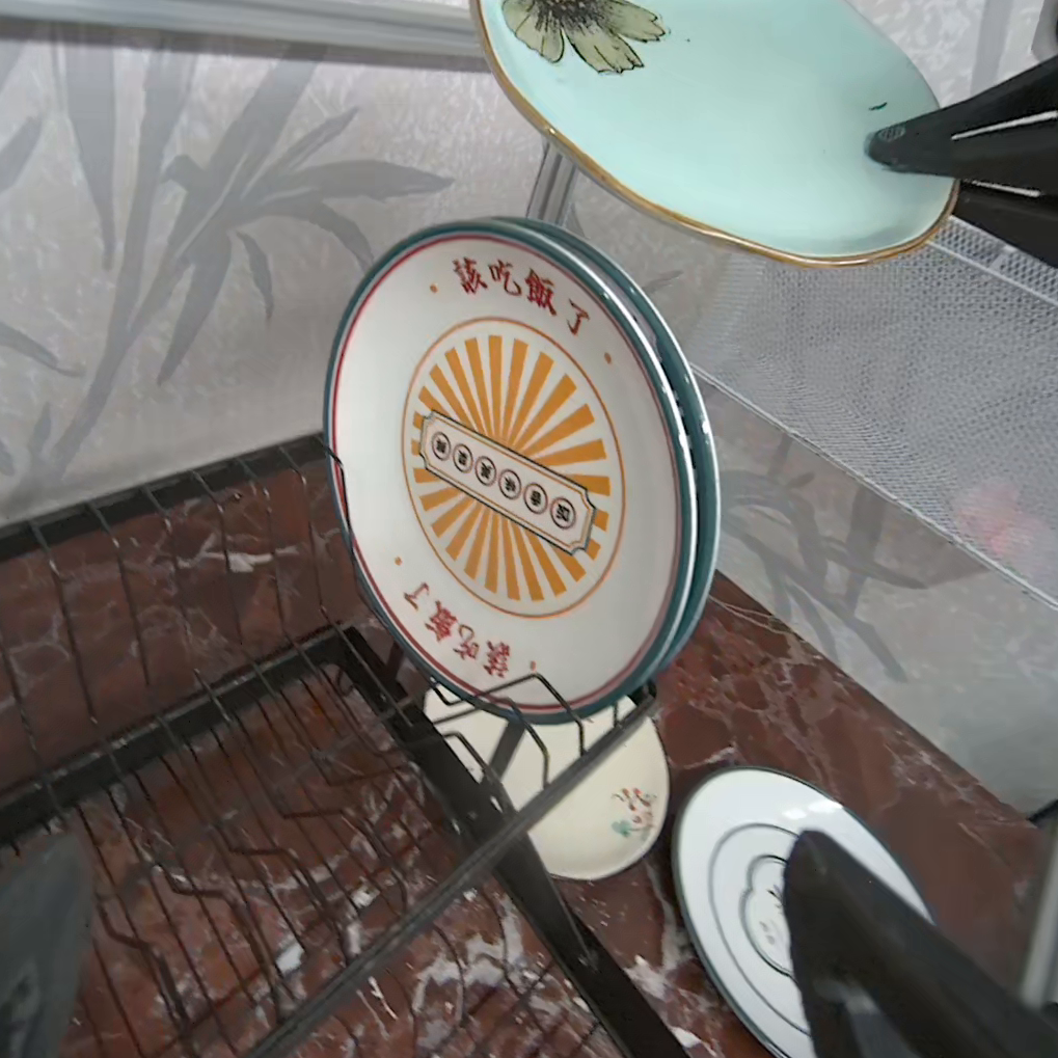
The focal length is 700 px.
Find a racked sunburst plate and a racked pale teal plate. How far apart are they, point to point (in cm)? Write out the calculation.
Racked sunburst plate: at (499, 406), depth ≈ 30.0 cm
Racked pale teal plate: at (680, 55), depth ≈ 29.2 cm
Difference in the image plane ≈ 15.6 cm
Depth difference = 30.0 − 29.2 = 0.8 cm
Straight-line distance = √(difference in the image plane² + depth difference²) = √(15.6² + 0.8²) = 15.6 cm
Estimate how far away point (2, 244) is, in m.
0.48
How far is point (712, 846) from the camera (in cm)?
51.9
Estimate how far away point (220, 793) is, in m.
0.47
